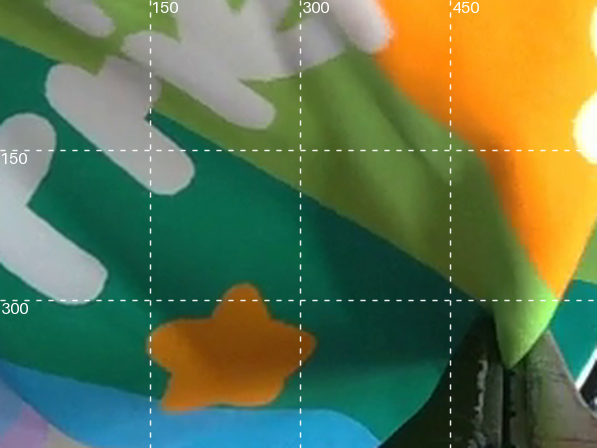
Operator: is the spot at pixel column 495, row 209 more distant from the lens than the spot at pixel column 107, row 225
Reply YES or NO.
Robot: NO
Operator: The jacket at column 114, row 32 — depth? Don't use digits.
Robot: eleven centimetres
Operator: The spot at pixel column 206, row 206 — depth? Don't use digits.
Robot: thirteen centimetres
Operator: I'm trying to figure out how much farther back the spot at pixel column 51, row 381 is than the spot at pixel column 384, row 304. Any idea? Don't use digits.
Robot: three centimetres
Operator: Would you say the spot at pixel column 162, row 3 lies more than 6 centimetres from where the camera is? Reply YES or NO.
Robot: YES
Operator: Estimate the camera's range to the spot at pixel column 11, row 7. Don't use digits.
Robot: eleven centimetres
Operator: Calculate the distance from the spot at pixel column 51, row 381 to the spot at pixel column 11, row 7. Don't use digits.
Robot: seven centimetres
